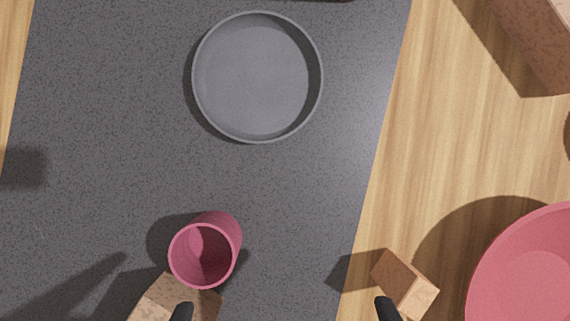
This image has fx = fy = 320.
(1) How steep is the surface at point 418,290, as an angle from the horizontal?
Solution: around 1°
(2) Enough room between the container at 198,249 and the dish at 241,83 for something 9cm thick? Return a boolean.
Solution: false
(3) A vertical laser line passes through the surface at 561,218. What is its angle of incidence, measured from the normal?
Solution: around 42°
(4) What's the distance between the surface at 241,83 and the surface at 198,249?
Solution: around 12cm
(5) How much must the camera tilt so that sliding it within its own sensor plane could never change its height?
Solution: around 3°
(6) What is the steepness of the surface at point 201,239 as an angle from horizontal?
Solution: around 0°
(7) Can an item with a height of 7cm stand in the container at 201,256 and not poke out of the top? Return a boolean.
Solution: false
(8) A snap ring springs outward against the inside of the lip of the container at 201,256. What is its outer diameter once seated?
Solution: around 4cm
